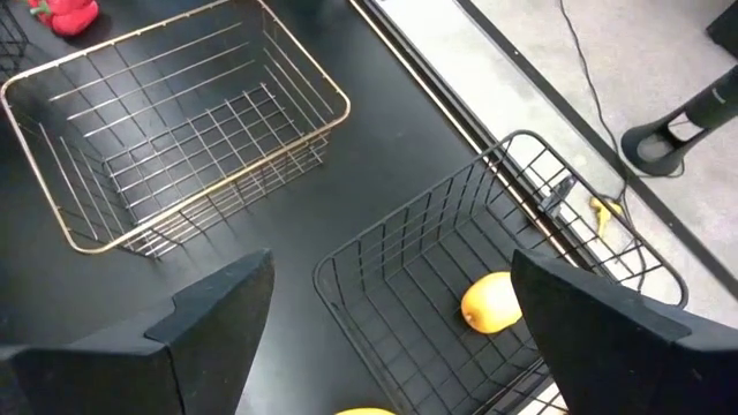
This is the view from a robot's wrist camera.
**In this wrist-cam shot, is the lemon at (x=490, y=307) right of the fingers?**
yes

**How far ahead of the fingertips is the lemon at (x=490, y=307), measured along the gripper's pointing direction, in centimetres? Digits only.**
23.5

